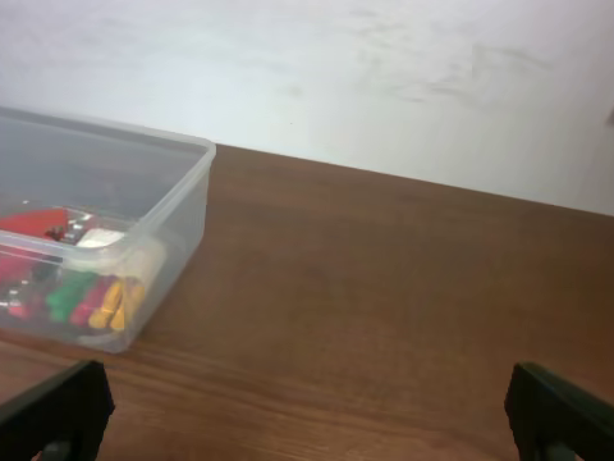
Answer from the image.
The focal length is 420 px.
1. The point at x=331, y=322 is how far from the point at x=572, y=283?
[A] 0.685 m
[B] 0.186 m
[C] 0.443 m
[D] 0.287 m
D
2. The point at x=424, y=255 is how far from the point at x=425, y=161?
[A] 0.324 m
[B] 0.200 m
B
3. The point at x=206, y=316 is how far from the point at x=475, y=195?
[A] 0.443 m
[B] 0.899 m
A
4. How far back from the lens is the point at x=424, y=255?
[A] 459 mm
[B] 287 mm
A
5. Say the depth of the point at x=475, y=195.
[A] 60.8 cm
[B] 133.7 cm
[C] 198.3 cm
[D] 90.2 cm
A
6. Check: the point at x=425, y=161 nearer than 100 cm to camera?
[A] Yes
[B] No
A
